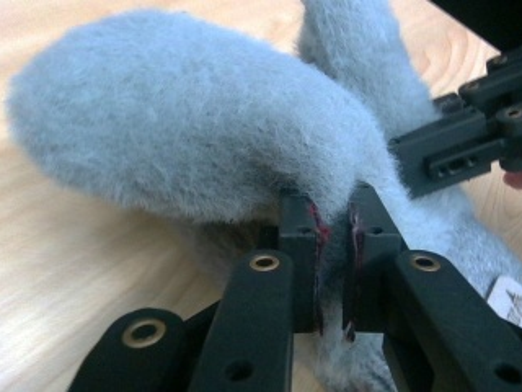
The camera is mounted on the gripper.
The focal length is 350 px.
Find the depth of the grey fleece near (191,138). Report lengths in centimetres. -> Approximately 9.2 centimetres.
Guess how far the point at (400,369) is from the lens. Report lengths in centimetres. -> I'd say 6.6 centimetres.
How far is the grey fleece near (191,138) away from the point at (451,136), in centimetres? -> ~7.2 centimetres
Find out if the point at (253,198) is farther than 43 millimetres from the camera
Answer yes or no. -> Yes
